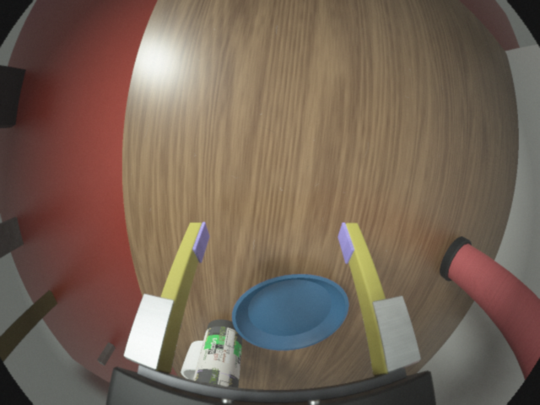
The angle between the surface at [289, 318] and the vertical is 90 degrees.
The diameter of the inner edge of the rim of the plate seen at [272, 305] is 0.150 metres.
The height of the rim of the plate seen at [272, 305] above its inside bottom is 0.017 metres.
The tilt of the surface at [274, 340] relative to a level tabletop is 44 degrees.
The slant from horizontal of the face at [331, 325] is 47 degrees.
